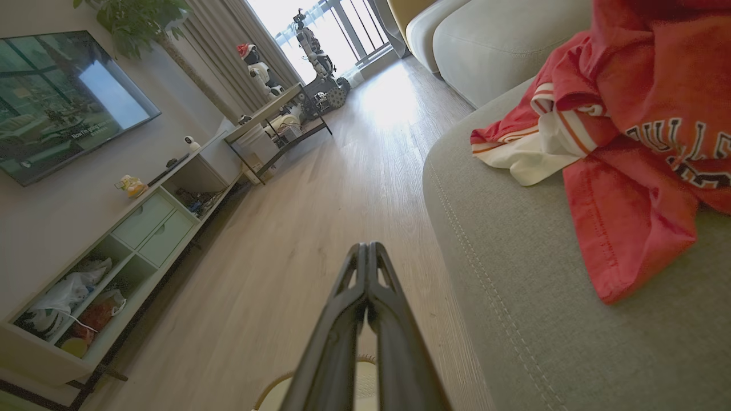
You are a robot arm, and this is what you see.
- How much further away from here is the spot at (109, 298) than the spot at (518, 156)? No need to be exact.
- 4 ft.
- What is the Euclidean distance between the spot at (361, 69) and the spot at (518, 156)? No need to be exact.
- 12 ft.
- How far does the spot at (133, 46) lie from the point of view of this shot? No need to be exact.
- 8 ft.
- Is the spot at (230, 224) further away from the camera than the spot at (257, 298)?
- Yes.
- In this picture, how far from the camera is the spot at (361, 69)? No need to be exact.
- 11 ft.
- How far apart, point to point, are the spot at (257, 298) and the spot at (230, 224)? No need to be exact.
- 4 ft.
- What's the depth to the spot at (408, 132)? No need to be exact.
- 5 ft.
